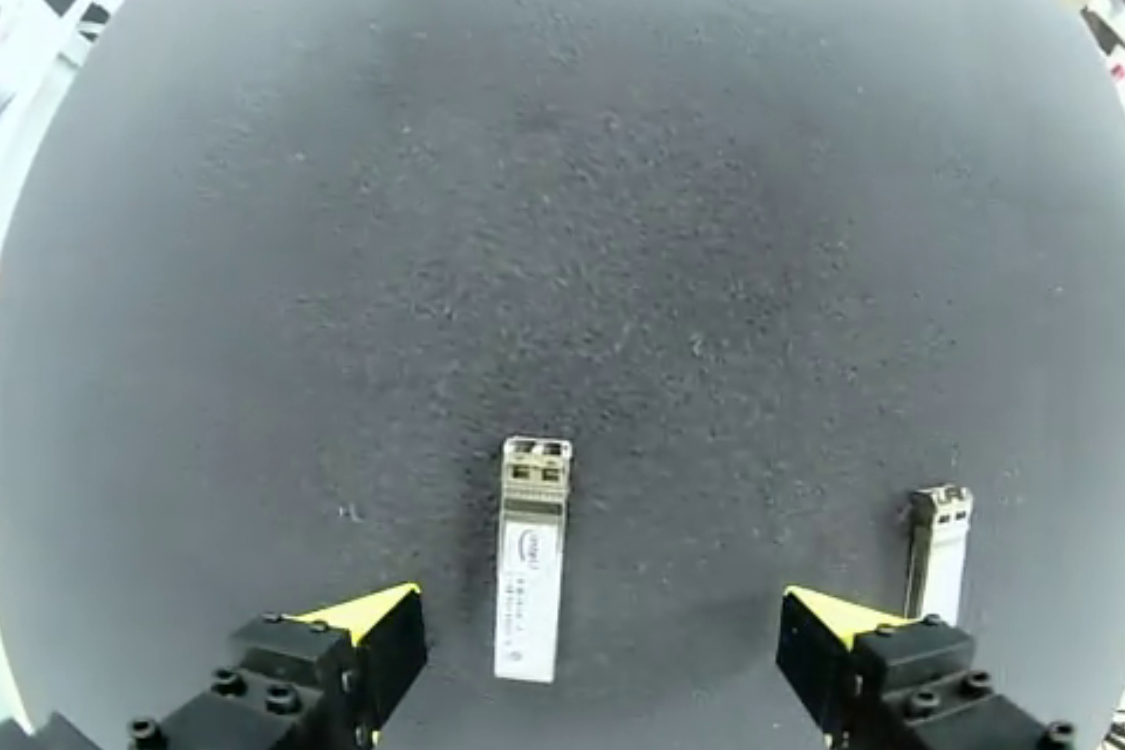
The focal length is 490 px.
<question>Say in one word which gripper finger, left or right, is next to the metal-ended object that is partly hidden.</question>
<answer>Right</answer>
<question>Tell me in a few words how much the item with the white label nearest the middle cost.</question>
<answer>Can't tell from the photo</answer>
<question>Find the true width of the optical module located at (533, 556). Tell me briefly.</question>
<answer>1.4 centimeters</answer>
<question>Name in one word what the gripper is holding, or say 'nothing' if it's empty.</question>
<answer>Nothing</answer>
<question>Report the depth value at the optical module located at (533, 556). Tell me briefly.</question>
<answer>Somewhere near 9.9 centimeters.</answer>
